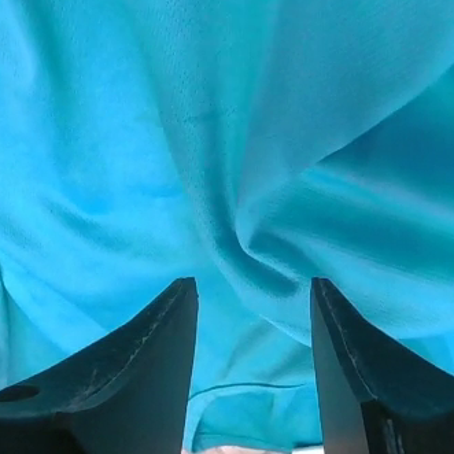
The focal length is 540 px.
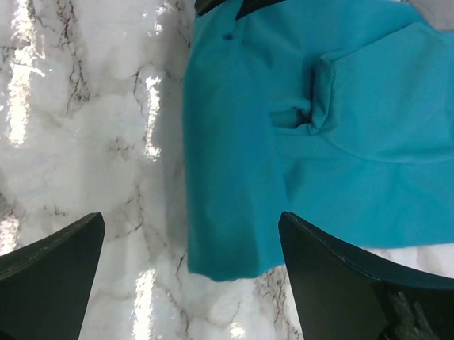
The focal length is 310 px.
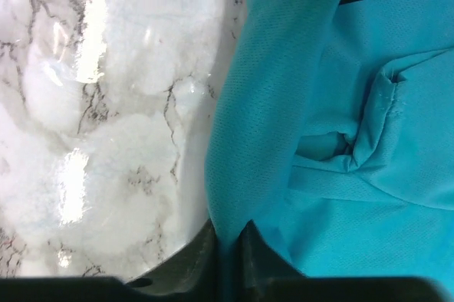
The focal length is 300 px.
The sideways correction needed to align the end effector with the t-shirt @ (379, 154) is 85 millimeters to the right.
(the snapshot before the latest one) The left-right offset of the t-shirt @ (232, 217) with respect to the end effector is 23 millimeters to the right.
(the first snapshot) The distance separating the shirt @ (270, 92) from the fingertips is 63 millimeters.
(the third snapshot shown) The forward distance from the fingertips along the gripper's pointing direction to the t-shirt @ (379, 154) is 42 millimeters.
